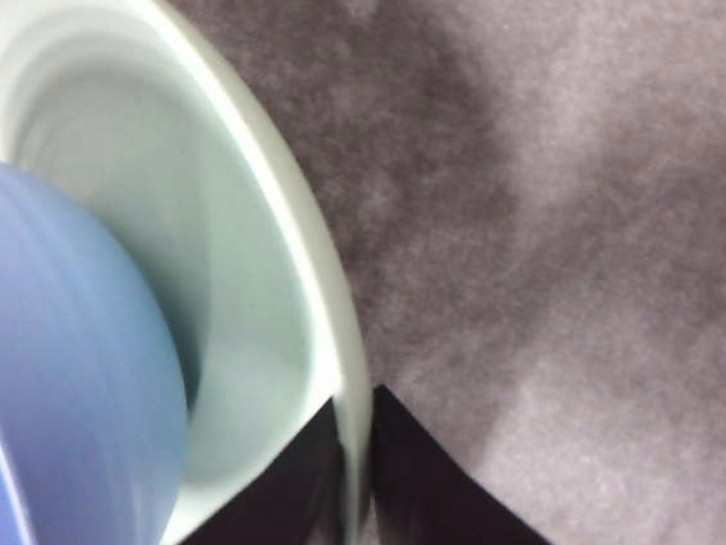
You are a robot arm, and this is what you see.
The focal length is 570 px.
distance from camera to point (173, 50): 13.2 centimeters
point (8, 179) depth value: 11.3 centimeters
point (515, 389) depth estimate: 13.1 centimeters
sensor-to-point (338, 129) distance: 13.9 centimeters
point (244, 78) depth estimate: 15.0 centimeters
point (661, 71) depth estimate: 10.8 centimeters
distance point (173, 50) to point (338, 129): 4.1 centimeters
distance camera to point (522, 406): 13.1 centimeters
